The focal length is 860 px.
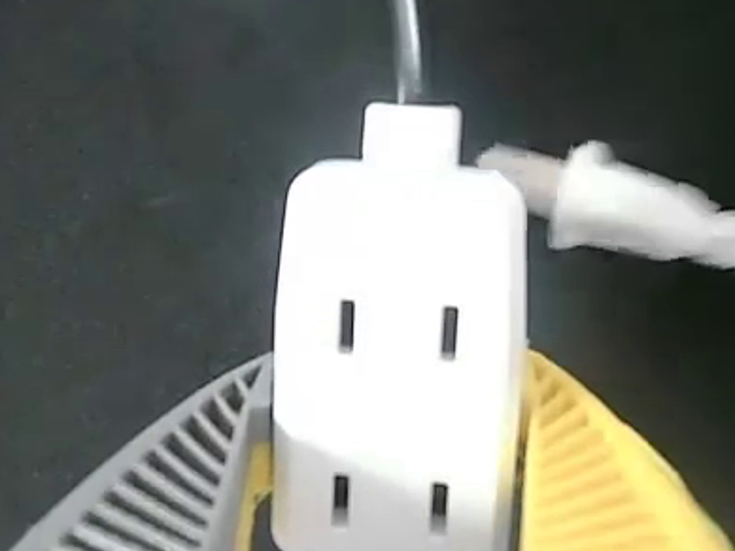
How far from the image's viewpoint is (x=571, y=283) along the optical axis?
0.531ft

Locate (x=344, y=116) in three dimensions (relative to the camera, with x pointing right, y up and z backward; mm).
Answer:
(-5, 33, -176)

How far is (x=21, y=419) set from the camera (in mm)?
202

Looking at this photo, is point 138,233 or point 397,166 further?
point 138,233

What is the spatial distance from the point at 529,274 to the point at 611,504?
72 mm

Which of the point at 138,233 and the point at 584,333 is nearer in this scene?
the point at 584,333

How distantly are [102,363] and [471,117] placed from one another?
99 mm

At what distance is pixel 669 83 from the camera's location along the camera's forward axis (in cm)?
15.6

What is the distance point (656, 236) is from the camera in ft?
0.472

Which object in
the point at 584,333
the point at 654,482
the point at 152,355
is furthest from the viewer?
the point at 152,355

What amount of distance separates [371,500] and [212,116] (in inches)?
4.03

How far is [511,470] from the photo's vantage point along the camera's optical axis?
0.113 m

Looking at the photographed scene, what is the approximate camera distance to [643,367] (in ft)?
0.518

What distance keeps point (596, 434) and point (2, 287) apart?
0.150 meters

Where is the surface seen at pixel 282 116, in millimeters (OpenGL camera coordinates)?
(-18, 34, -180)

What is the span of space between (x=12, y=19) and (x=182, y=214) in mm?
66

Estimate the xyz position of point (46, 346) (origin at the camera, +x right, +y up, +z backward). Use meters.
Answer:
(-0.075, -0.016, -0.200)

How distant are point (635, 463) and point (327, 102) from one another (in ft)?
0.335

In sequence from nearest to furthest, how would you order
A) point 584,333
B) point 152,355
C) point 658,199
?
point 658,199, point 584,333, point 152,355

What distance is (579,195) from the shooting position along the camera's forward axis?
0.464 ft

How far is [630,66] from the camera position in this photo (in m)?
0.158

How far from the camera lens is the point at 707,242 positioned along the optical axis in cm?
14.2
